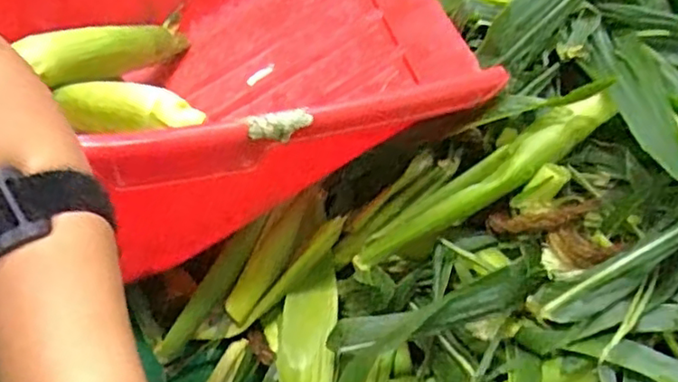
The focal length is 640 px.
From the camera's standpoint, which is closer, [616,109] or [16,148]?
[16,148]

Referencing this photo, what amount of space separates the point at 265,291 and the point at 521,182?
226 mm

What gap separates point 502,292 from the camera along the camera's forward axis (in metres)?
0.409

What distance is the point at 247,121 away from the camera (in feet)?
1.403

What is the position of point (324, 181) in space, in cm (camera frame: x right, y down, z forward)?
(-1.2, -0.8, 53.8)

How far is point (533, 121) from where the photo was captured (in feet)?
1.512

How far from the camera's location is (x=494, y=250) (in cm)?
46.5

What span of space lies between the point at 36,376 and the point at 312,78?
18.22 inches

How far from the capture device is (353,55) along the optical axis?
0.621 m

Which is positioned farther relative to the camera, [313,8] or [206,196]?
[313,8]

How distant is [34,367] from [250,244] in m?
0.330

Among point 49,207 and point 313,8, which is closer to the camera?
point 49,207

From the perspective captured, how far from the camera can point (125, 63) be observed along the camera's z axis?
75.9cm

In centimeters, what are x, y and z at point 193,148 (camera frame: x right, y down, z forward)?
(-9.4, -2.7, 41.0)

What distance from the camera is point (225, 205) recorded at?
47.4 cm

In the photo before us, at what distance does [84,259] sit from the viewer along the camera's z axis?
248 mm

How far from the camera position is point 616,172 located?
1.459 ft

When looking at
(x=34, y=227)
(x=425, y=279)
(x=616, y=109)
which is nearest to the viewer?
(x=34, y=227)

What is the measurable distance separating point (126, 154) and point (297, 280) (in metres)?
0.178

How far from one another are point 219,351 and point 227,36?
1.302 ft

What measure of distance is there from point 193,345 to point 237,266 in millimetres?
77

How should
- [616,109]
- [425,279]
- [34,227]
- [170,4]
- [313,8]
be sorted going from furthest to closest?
[170,4]
[313,8]
[425,279]
[616,109]
[34,227]

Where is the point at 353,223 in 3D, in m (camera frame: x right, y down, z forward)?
(0.012, 0.026, 0.525)
